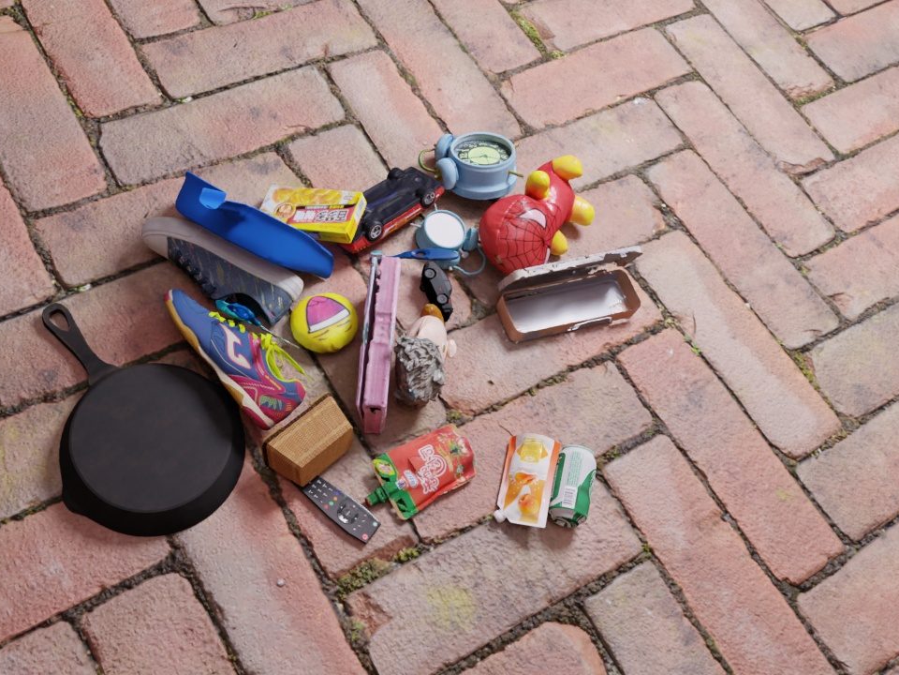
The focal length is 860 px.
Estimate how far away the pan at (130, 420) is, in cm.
108.4
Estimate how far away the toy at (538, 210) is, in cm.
129.3
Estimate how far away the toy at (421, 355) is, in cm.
115.7
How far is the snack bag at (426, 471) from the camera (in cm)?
111.4
